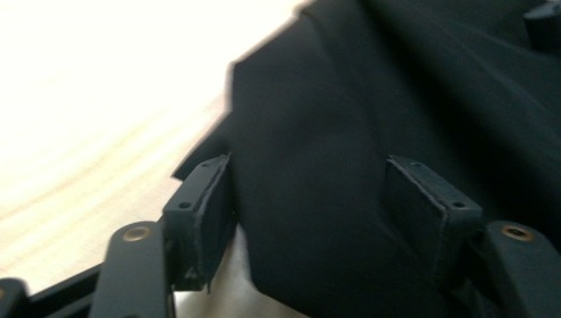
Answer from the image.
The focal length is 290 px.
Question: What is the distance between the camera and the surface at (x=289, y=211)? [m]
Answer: Roughly 0.106 meters from the viewpoint.

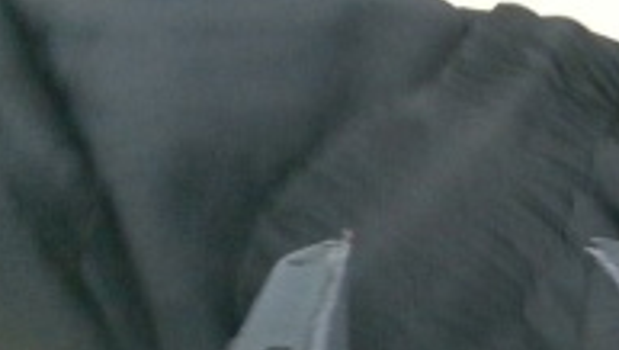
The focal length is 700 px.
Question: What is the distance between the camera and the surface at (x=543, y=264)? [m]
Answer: Roughly 0.156 meters from the viewpoint.

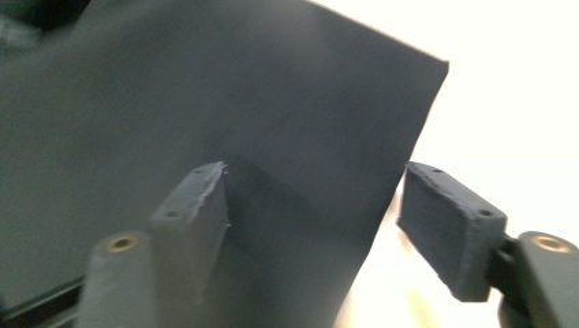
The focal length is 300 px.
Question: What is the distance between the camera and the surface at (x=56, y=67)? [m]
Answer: Roughly 0.176 meters from the viewpoint.

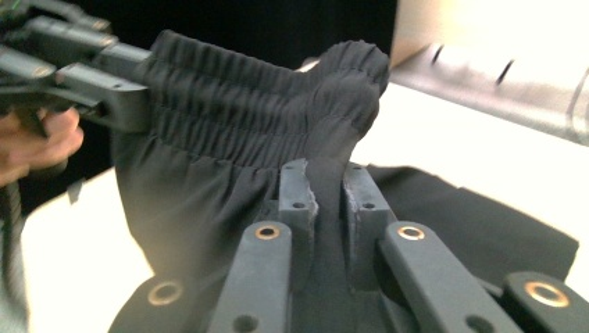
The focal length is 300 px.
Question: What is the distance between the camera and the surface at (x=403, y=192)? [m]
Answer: Roughly 0.360 meters from the viewpoint.

